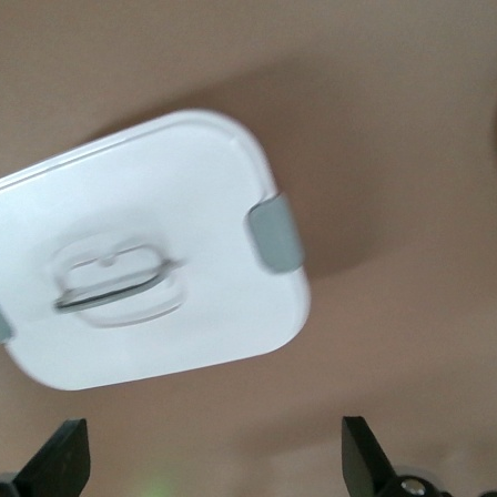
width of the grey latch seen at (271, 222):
4 cm
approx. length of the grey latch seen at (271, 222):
6 cm
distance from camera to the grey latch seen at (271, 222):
35 cm
